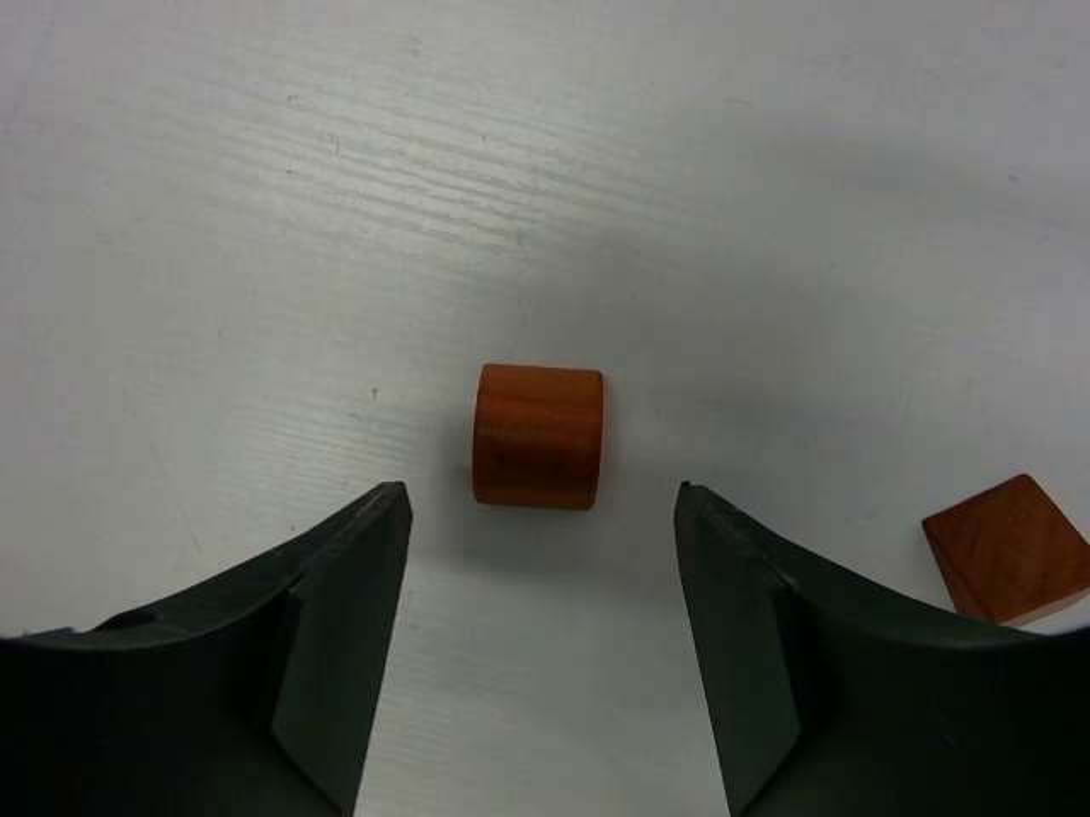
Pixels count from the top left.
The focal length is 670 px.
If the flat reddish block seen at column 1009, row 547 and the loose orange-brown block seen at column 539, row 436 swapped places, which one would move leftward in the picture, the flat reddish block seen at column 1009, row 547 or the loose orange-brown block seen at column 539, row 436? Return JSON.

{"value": "the flat reddish block"}

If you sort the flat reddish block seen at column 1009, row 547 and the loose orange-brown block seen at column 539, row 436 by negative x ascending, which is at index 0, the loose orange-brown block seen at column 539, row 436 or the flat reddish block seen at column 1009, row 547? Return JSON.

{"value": "the flat reddish block"}

